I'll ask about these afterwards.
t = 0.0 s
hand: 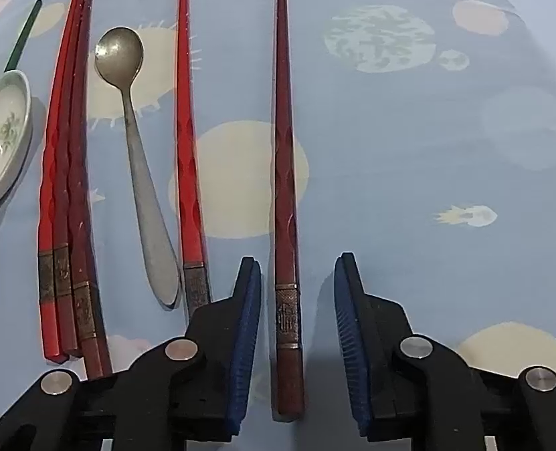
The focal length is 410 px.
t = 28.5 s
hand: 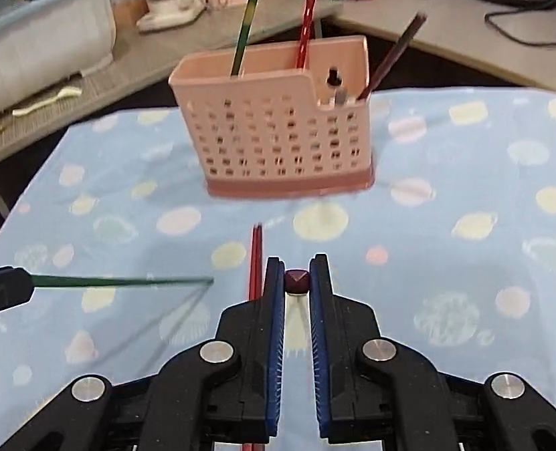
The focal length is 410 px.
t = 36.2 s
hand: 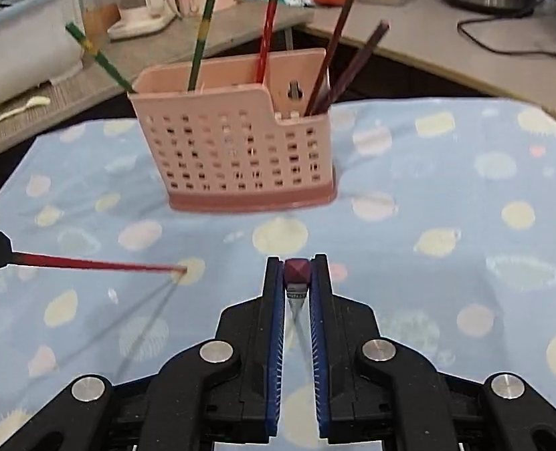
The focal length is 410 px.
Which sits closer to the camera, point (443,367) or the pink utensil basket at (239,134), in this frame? Point (443,367) is nearer.
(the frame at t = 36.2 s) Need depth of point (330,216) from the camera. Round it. Somewhere near 16 inches.
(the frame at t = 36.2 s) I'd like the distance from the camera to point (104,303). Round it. Roughly 15 inches.
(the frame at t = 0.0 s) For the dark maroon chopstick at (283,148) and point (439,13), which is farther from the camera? Point (439,13) is more distant.
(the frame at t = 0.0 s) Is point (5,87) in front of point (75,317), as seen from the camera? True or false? false
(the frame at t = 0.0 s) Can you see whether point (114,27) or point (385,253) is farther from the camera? Point (114,27), by depth.
